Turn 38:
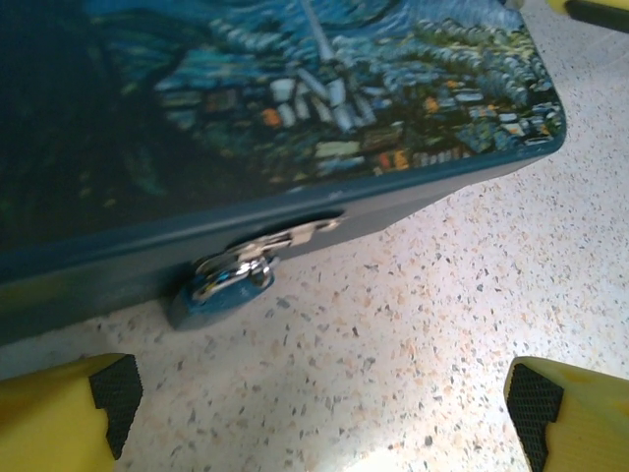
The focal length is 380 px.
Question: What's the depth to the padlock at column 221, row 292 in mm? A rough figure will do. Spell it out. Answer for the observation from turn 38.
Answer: Ninety millimetres.

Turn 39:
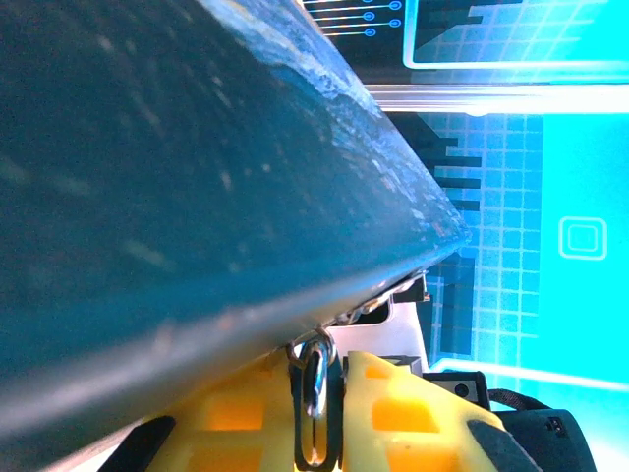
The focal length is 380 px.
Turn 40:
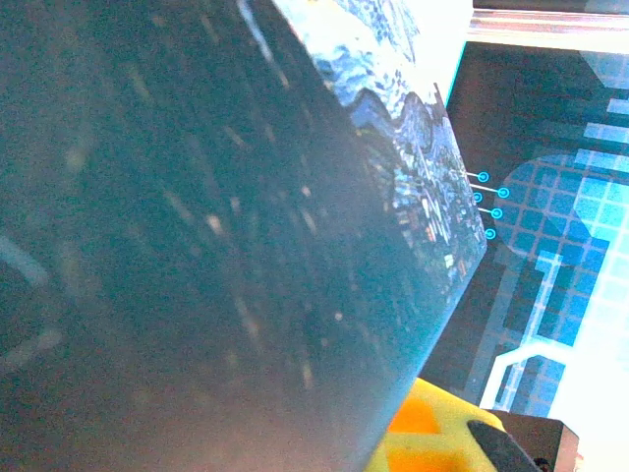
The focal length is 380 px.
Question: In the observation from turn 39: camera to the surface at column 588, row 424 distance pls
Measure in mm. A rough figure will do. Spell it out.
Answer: Six hundred twenty-five millimetres.

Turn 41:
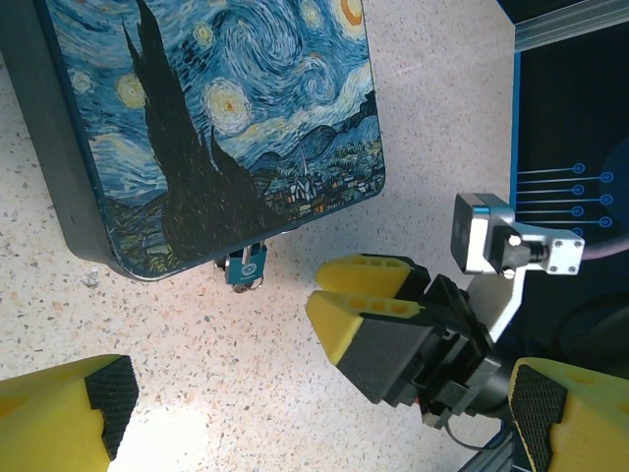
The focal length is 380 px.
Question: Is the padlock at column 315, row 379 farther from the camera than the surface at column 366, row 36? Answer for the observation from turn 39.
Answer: No.

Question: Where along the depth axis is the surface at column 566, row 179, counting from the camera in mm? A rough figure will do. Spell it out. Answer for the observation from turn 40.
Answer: Six hundred eleven millimetres.

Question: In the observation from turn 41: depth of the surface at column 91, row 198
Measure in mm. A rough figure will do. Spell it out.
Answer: One hundred thirty millimetres.

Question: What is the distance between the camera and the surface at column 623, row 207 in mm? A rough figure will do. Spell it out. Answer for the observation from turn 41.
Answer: Six hundred three millimetres.

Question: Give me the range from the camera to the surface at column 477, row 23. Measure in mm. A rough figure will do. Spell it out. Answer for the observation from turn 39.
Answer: Five hundred sixty-six millimetres.

